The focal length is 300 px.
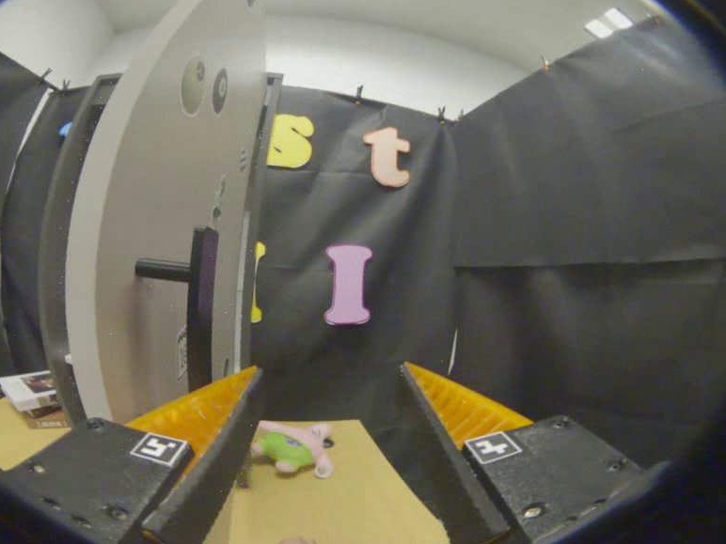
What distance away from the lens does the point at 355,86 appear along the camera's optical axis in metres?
1.064

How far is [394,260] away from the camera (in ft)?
3.475

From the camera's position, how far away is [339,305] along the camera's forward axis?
1015 millimetres

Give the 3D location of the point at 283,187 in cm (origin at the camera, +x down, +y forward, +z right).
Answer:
(-32.5, 95.5, -26.2)

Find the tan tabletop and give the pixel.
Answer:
(349, 501)

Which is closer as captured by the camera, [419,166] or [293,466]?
[293,466]

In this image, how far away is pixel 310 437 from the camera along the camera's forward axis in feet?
2.119

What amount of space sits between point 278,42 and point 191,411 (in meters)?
1.624

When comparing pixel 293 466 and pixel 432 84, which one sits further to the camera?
pixel 432 84

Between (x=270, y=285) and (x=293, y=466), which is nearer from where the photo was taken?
(x=293, y=466)

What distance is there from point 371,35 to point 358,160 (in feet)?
3.254

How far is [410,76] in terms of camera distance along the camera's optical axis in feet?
3.763

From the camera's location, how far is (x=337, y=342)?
1.017 meters

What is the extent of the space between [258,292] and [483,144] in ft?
3.231

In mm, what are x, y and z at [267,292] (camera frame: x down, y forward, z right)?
(80, 951, -308)

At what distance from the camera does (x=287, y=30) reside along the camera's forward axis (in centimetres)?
100.3

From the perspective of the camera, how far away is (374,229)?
1.028m

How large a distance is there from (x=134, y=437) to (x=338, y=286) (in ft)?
3.111
